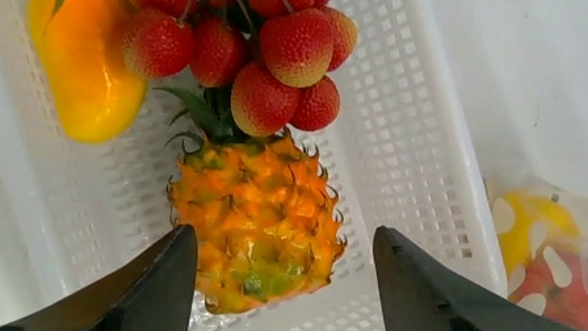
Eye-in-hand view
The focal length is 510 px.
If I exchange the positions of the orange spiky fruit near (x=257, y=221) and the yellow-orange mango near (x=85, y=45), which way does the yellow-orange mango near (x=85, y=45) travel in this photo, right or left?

right

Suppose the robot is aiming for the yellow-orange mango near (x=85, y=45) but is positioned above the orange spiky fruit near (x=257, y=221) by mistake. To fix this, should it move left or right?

left

